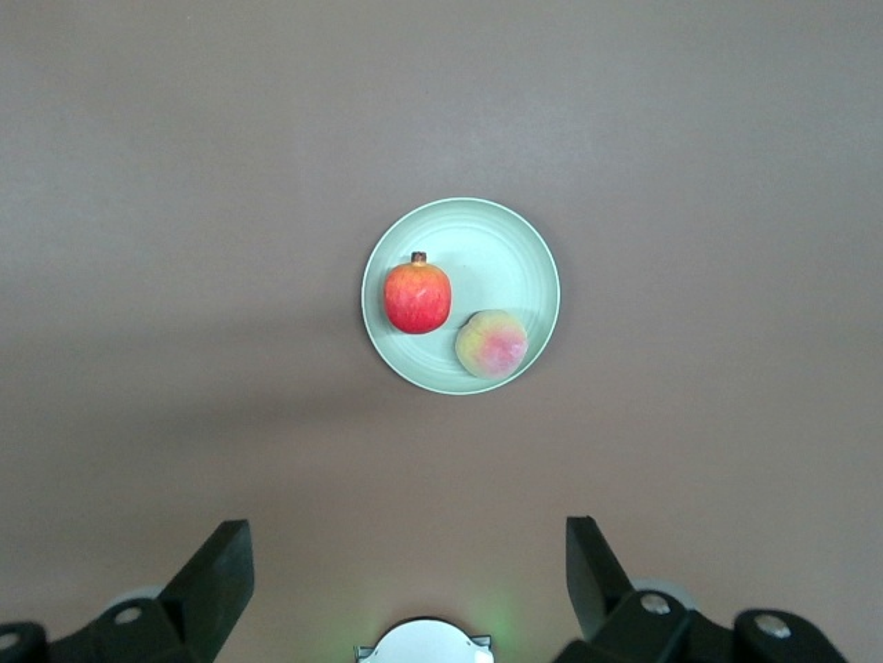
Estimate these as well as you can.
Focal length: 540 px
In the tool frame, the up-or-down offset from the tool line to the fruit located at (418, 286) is 6.3 centimeters up.
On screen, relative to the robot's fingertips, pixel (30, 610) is lower.
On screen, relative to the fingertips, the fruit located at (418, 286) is higher.
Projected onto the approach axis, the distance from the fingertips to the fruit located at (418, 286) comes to 38.8 centimeters.
